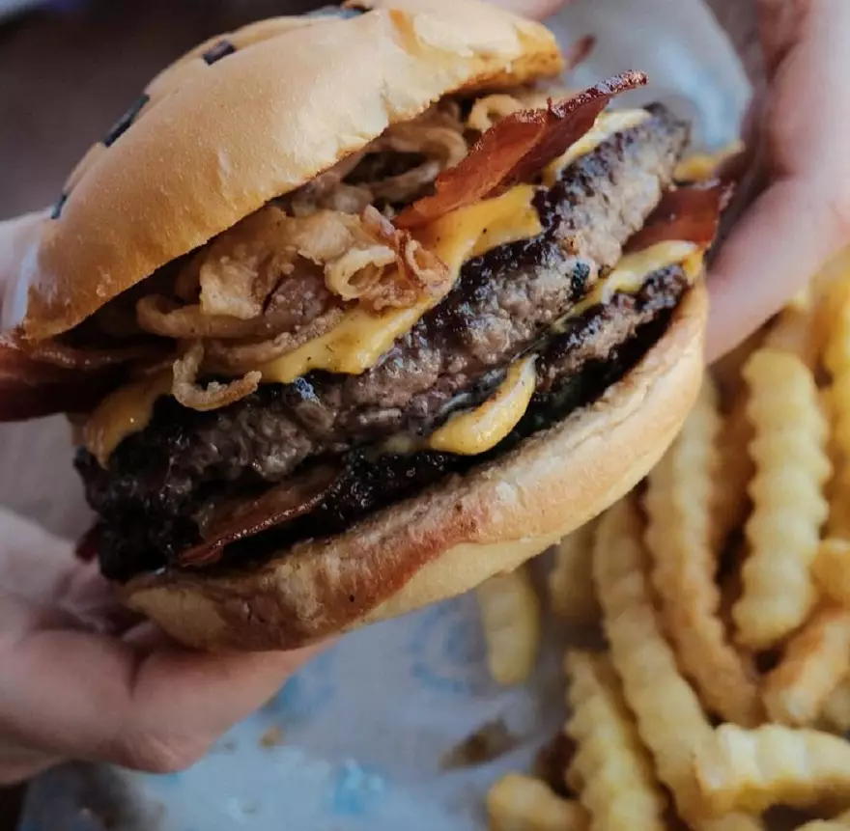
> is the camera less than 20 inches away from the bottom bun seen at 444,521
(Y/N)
Y
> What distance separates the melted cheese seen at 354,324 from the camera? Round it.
9 inches
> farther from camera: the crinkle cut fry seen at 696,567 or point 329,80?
the crinkle cut fry seen at 696,567
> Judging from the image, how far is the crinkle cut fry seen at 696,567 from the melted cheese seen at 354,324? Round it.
3 inches
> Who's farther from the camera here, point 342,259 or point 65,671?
point 65,671
